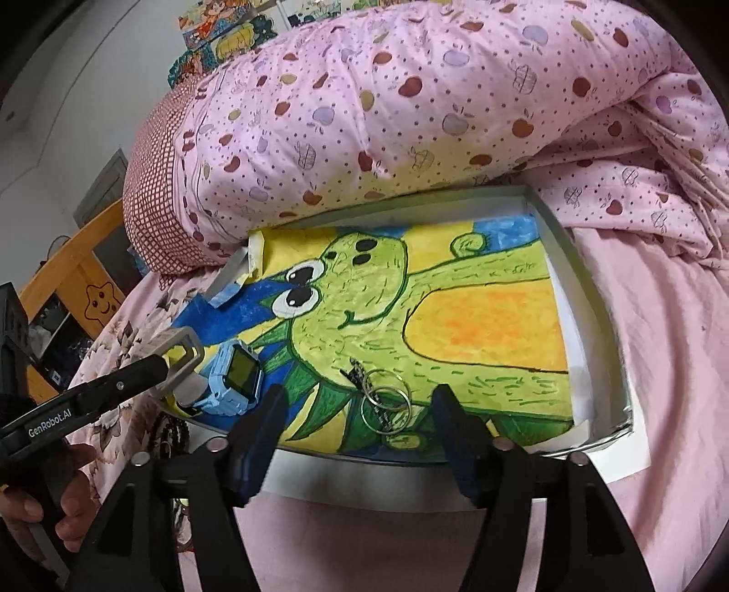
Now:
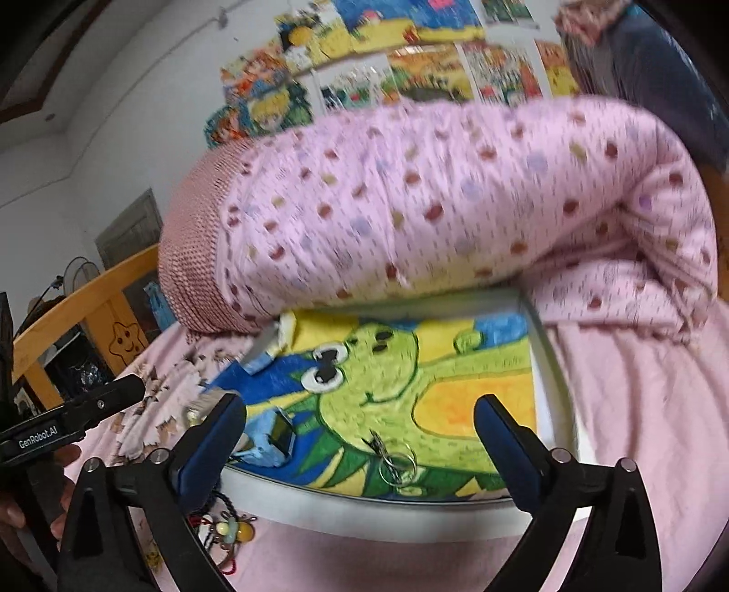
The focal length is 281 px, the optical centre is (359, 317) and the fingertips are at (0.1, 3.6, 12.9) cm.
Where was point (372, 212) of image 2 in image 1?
[337, 98]
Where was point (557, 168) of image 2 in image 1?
[560, 40]
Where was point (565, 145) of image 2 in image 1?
[566, 21]
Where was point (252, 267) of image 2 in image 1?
[206, 186]
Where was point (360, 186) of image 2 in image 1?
[321, 77]
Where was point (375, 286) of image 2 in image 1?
[347, 182]
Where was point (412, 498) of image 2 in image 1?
[403, 456]
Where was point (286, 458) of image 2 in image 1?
[250, 403]
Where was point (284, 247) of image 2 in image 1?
[238, 156]
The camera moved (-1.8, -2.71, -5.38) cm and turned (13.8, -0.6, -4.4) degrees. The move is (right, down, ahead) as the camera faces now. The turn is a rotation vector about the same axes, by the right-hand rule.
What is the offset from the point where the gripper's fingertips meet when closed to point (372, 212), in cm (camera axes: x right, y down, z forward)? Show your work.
Same point in image 1: (337, 98)
Lens distortion: too large to triangulate
Depth by eye ≈ 26.9 cm
Right of the camera ≈ 1.3 cm
Down from the camera ≈ -10.6 cm
From the fingertips = (right, down, depth) - fingertips = (1.3, -10.6, 26.9) - (0.1, 3.6, 12.9) = (1.2, -14.2, 14.0) cm
Between the fingers? no
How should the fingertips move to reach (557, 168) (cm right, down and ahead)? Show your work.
Same point in image 1: (560, 40)
Lens distortion: too large to triangulate
Depth by eye ≈ 16.8 cm
Right of the camera ≈ 16.9 cm
Down from the camera ≈ -12.7 cm
From the fingertips = (right, down, depth) - fingertips = (16.9, -12.7, 16.8) - (0.1, 3.6, 12.9) = (16.8, -16.3, 3.9) cm
Between the fingers? no
